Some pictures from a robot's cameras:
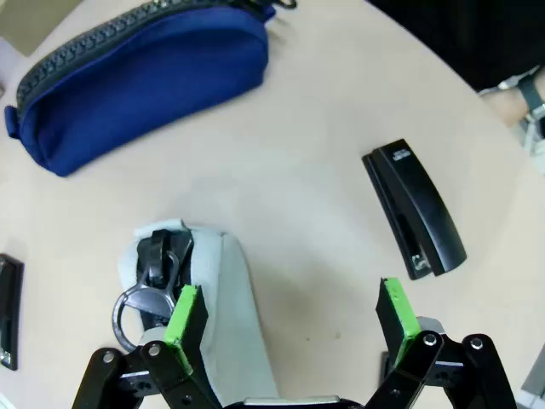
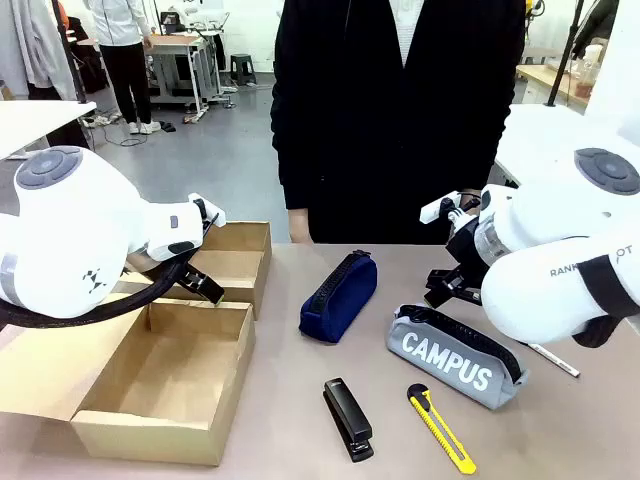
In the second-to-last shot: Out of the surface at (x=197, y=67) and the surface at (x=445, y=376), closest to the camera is the surface at (x=445, y=376).
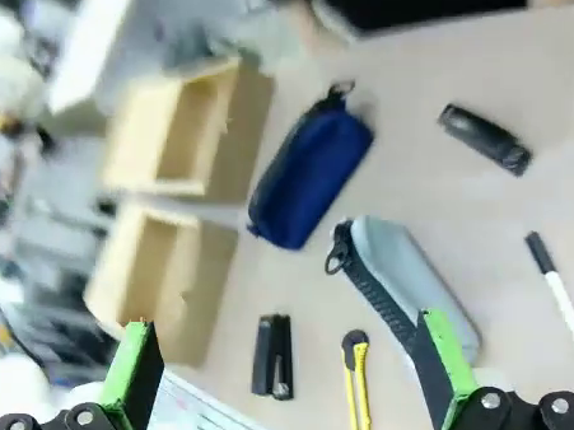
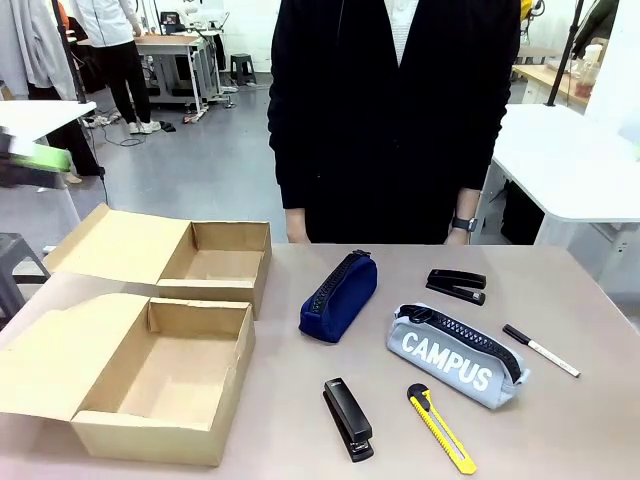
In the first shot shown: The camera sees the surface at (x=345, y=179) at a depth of 10.2 inches.
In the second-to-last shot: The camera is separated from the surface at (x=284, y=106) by 30.6 inches.
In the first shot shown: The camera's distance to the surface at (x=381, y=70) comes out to 10.9 inches.
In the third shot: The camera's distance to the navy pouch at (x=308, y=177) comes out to 24.6 inches.
